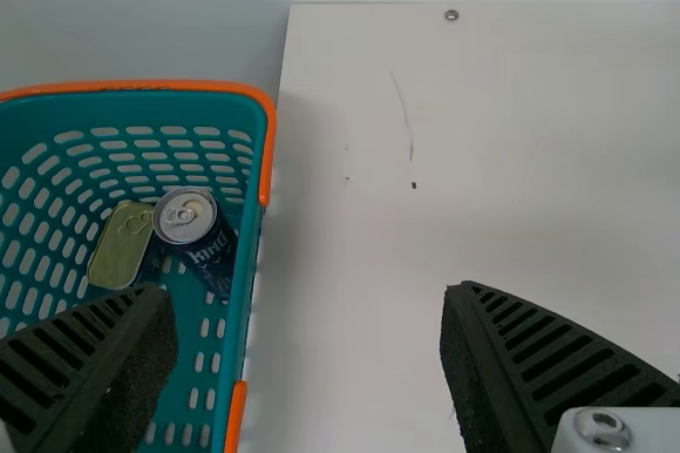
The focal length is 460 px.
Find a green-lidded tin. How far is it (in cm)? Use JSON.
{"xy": [121, 248], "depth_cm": 48.9}
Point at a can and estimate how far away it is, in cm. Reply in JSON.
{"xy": [188, 216], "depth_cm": 37.7}
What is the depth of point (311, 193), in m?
0.40
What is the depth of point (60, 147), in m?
0.44
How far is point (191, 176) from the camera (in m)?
0.50
